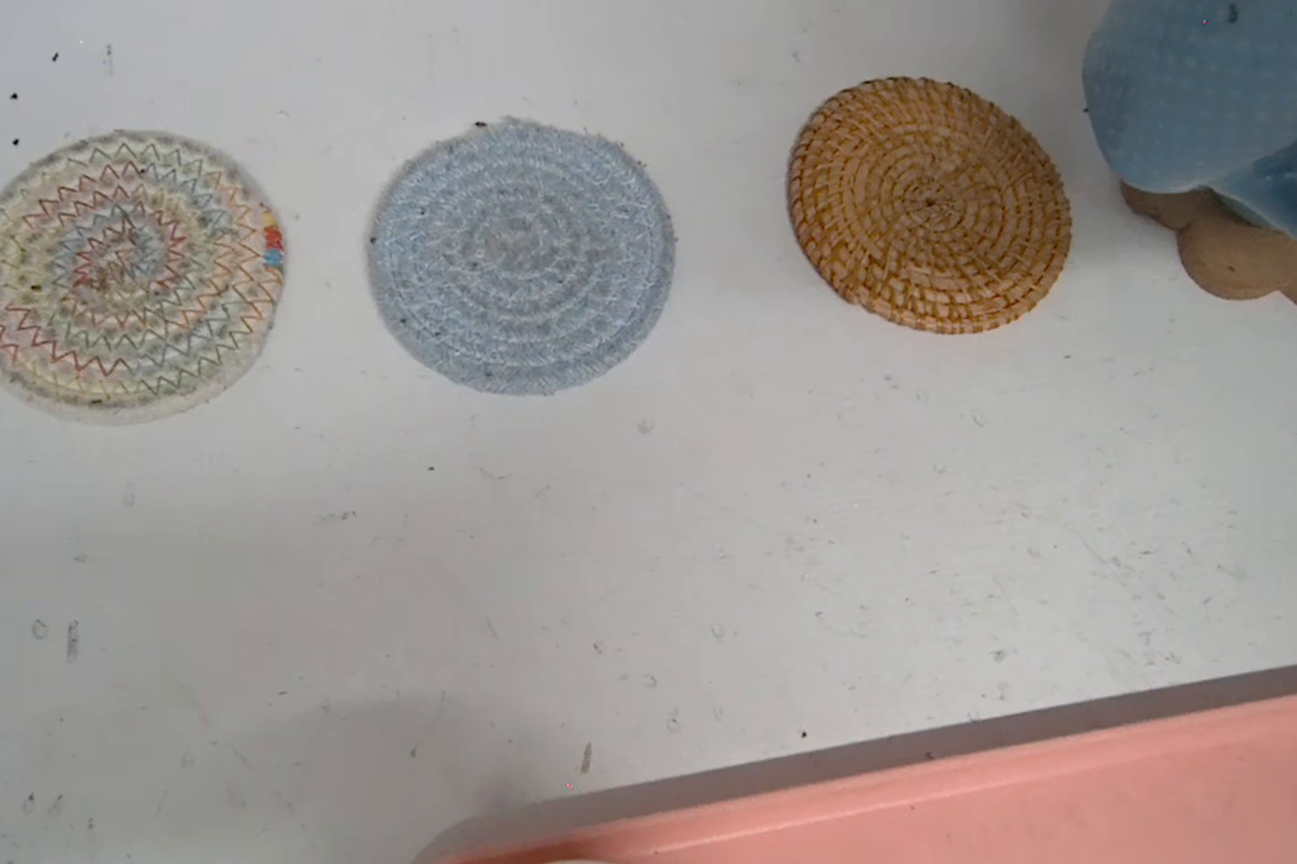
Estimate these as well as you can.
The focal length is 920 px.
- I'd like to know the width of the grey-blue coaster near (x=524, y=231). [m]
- To grasp the grey-blue coaster near (x=524, y=231), the gripper must open about 0.105 m.
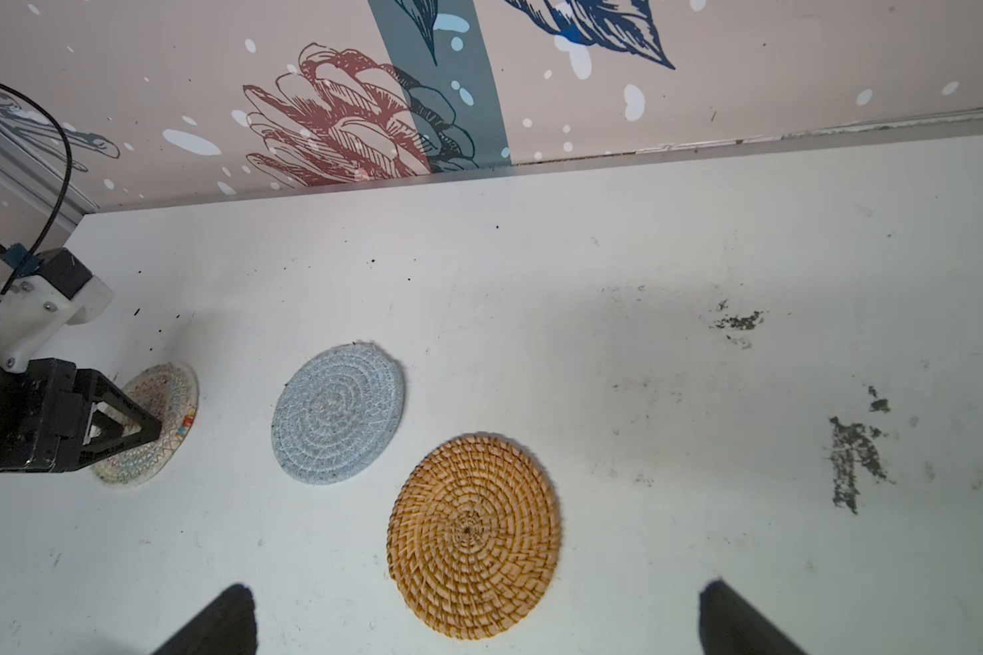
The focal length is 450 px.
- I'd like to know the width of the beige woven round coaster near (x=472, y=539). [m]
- To grasp the beige woven round coaster near (x=472, y=539), the gripper must open about 0.106 m.
